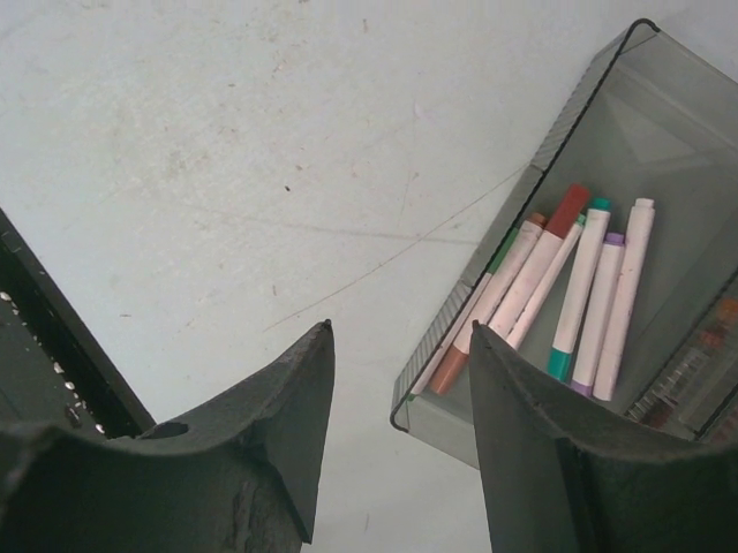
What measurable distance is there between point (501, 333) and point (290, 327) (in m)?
0.130

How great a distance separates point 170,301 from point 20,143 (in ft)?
0.413

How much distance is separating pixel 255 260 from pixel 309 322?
1.97 inches

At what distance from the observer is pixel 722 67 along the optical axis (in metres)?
0.274

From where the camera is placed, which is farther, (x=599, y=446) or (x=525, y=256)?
(x=525, y=256)

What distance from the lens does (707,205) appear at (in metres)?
0.286

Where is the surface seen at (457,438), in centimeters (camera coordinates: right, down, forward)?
(5.7, 10.5, 31.8)

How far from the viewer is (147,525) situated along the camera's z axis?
0.161 feet

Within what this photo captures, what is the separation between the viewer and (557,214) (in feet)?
0.892

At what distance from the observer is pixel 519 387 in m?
0.093

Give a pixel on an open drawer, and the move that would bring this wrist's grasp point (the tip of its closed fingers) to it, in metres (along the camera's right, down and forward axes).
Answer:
[698,173], offset (0.189, -0.079, 0.135)

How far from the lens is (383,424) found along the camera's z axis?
1.058 ft

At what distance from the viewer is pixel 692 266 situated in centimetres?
29.1

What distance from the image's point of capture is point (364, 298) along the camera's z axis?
310 mm

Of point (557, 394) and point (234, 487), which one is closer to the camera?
point (234, 487)

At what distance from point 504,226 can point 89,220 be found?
0.247 m

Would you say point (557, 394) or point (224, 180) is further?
point (224, 180)

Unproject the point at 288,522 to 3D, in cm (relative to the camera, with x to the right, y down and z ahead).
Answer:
(-1.4, 4.5, 9.1)
